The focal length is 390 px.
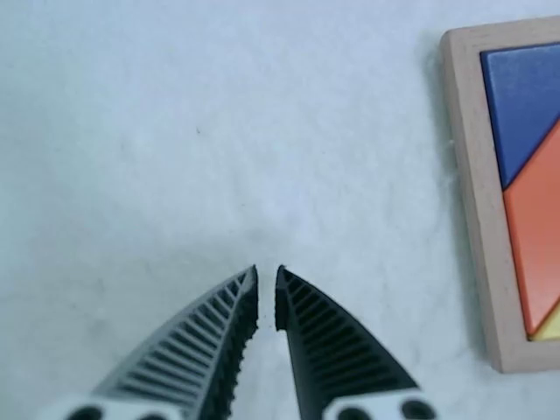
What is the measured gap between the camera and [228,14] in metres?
0.15

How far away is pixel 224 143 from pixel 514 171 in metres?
0.10

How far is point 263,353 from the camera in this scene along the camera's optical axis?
143 millimetres

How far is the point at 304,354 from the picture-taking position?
92mm

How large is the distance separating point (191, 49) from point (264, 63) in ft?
0.09

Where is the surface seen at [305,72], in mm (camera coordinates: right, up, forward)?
(10, 52, 149)

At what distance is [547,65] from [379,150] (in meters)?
0.06

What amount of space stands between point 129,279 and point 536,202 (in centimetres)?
14.4

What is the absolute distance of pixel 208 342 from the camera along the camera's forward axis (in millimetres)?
94

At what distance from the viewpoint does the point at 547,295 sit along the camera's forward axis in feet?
0.42

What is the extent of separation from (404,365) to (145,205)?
0.11 meters

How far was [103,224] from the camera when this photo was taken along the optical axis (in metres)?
0.15

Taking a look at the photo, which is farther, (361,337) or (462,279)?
(462,279)

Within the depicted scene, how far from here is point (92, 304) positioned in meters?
0.15

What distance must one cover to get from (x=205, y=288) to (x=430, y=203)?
0.288ft

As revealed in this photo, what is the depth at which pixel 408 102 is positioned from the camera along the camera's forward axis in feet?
0.48

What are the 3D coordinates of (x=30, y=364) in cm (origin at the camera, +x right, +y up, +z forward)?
(-9.3, -5.7, 14.7)

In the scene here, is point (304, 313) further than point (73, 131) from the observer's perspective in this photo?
No

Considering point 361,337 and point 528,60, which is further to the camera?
point 528,60

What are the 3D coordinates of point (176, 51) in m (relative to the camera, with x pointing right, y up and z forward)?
(-0.039, 0.061, 0.151)

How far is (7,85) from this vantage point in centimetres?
15.3
